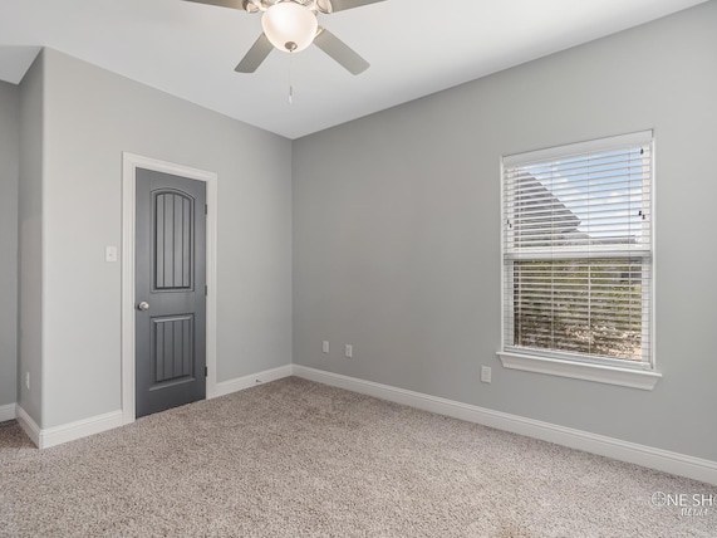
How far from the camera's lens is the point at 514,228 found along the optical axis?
117 inches

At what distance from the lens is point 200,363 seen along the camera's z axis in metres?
3.58

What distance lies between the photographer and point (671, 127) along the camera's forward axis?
235 centimetres

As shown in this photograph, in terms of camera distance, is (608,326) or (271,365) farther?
(271,365)

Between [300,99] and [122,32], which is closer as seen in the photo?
[122,32]

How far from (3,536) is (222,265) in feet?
7.78

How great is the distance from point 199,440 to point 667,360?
2980 millimetres

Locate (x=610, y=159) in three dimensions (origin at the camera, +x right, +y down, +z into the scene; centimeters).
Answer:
(158, -69, 257)

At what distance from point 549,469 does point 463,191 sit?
1963 mm

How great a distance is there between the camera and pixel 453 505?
2036mm

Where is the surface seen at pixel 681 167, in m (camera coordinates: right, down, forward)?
(1.83, -0.57, 2.32)

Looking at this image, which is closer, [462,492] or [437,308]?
[462,492]

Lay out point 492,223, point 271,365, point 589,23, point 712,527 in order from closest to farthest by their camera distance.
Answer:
point 712,527
point 589,23
point 492,223
point 271,365

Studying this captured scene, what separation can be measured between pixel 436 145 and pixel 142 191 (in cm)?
238

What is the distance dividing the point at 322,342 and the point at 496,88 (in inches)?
109

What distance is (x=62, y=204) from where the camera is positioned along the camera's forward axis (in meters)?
2.69

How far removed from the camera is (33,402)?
2766 mm

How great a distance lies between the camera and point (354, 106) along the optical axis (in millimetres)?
3566

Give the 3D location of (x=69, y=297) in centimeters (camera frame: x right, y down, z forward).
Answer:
(-199, 19, 273)

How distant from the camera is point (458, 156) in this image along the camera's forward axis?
3.19m

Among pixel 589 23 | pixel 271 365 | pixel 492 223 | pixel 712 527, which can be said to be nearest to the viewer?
pixel 712 527

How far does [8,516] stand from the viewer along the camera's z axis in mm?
1885

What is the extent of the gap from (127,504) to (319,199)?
9.85 feet
